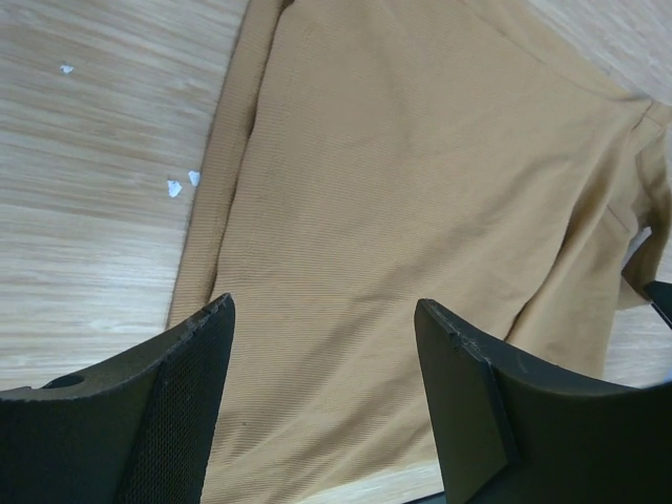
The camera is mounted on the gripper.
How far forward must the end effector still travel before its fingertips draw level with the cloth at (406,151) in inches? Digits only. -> 4.8
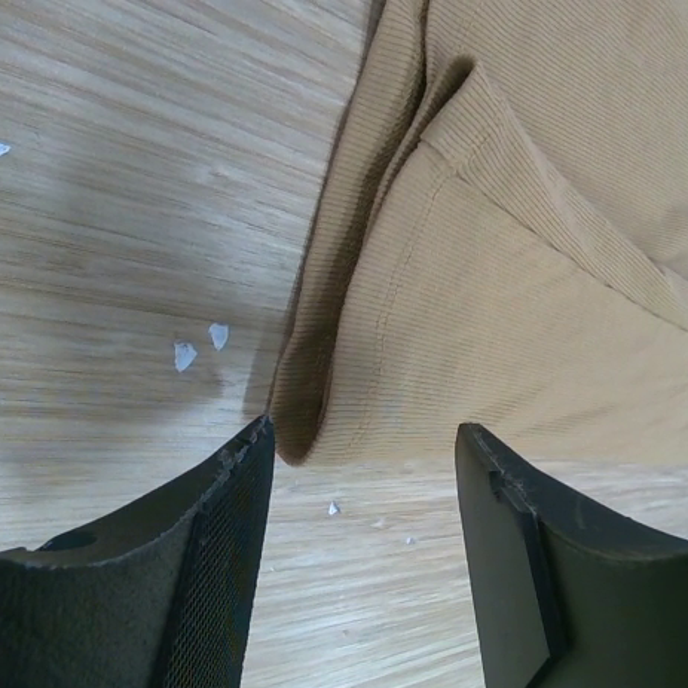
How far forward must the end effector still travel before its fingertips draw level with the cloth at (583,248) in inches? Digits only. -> 3.6
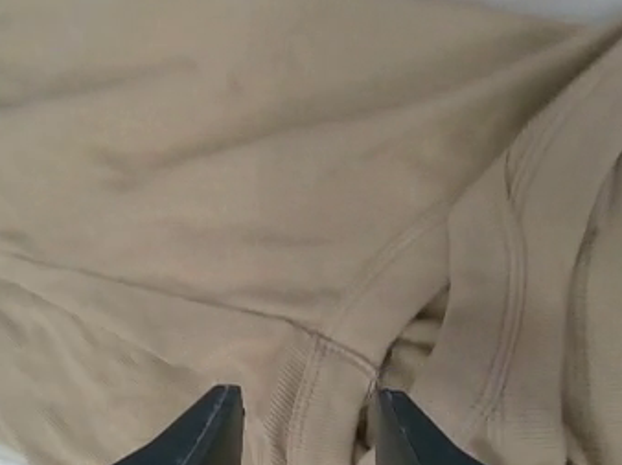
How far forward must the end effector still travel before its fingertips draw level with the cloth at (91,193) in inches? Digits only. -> 5.7
